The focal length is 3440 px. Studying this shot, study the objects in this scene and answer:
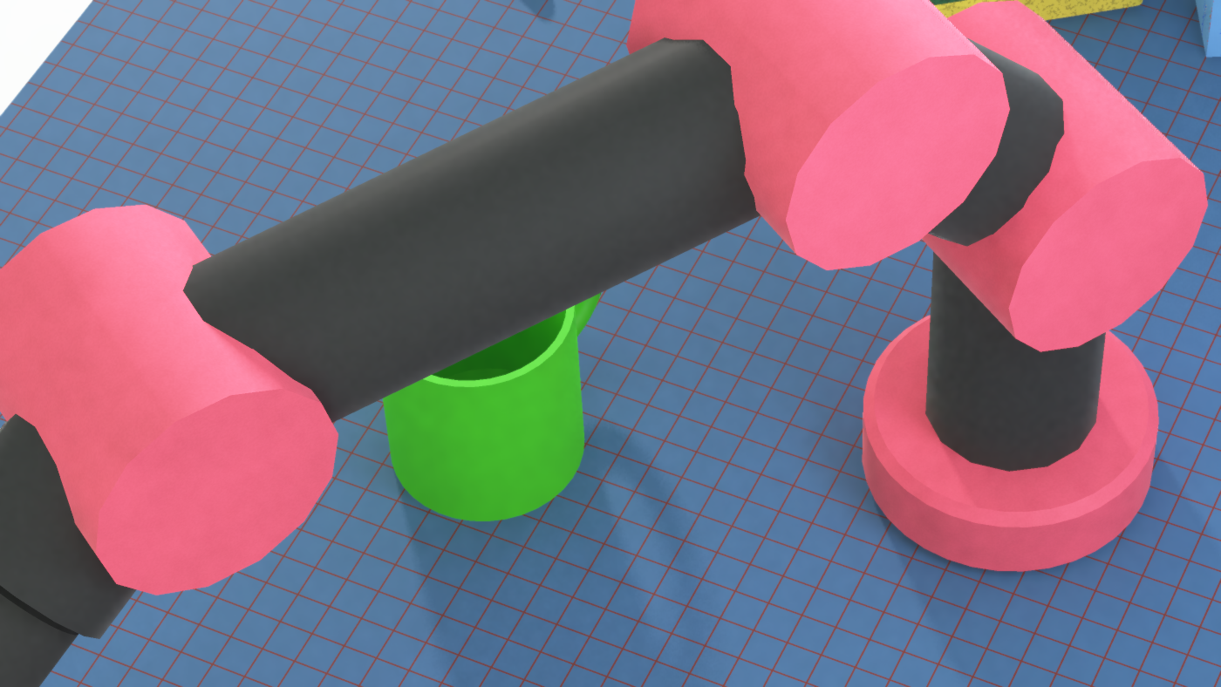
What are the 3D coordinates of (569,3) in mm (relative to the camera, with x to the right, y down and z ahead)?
(-17, -146, 1479)

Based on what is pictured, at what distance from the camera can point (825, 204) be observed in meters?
1.05

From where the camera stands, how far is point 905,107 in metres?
1.04

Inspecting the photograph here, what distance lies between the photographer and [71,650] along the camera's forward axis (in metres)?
1.27

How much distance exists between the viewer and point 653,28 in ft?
3.54

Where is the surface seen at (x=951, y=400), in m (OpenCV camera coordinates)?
(0.124, 0.021, 1.250)

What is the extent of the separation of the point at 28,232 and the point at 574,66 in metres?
0.24

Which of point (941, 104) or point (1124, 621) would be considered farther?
point (1124, 621)

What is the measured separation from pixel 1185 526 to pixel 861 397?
13.5cm

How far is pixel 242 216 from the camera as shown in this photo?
1406 mm

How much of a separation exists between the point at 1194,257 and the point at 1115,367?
0.330ft

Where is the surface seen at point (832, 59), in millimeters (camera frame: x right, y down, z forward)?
(67, -85, 1033)

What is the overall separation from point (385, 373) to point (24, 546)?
4.78 inches

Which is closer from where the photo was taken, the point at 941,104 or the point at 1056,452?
the point at 941,104

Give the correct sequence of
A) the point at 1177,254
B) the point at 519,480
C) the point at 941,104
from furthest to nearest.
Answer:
the point at 519,480 → the point at 1177,254 → the point at 941,104

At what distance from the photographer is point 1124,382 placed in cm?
128.7

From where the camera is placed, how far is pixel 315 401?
3.441ft

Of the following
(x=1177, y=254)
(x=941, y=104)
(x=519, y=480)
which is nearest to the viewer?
(x=941, y=104)

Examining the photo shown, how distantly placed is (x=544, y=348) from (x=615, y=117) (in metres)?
0.28

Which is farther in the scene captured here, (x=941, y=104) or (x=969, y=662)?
(x=969, y=662)

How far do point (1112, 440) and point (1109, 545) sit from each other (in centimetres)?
4.1

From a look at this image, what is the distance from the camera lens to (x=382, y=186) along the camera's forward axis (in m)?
1.06

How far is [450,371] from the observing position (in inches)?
52.76
